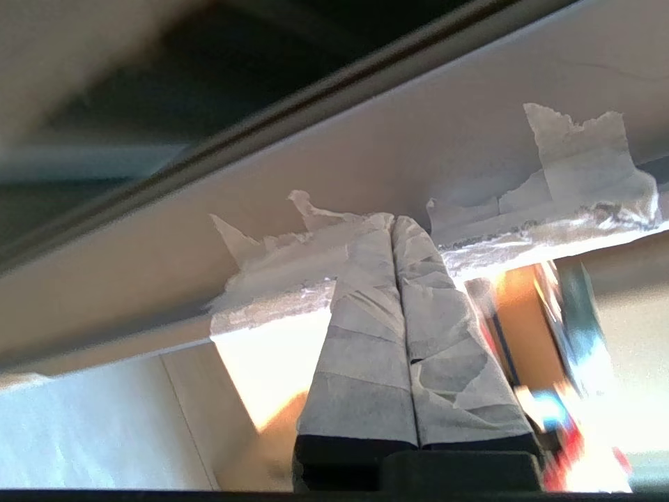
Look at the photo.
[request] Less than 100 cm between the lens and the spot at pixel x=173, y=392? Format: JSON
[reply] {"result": false}
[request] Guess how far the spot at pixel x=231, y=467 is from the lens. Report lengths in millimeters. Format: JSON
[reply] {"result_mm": 1346}
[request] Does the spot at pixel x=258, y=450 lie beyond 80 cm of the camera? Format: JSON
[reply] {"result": true}
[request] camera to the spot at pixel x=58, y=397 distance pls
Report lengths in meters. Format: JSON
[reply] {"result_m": 1.091}
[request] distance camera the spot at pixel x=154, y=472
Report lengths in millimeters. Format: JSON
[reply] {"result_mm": 1209}
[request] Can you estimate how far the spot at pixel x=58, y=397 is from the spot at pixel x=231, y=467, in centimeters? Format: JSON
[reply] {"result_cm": 51.8}
